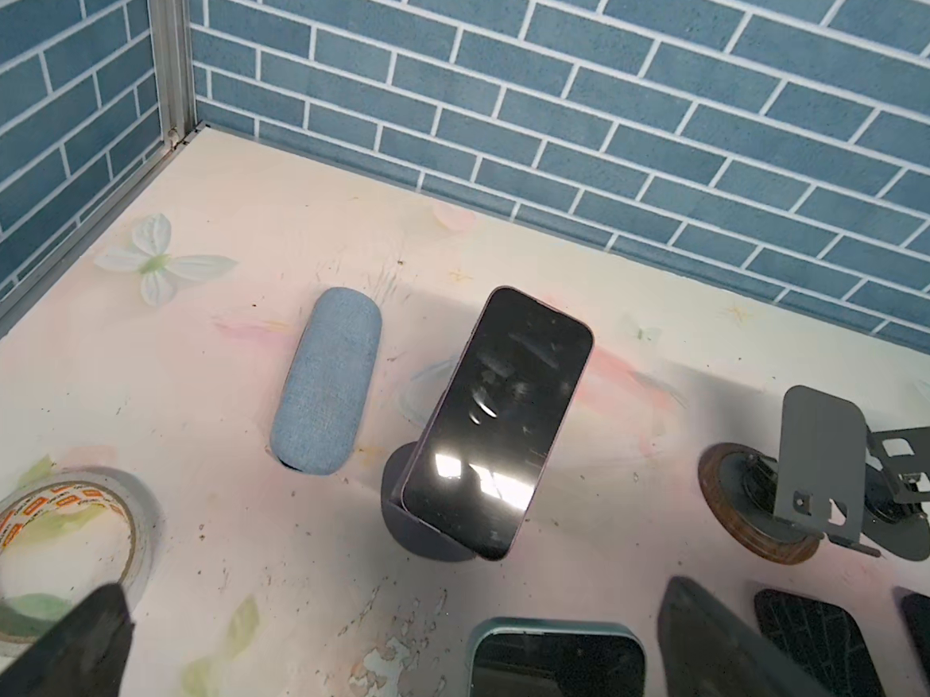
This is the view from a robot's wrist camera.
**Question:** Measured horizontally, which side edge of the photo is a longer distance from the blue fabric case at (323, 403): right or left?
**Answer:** Right.

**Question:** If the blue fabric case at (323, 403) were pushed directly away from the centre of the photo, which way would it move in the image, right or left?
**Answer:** Left.

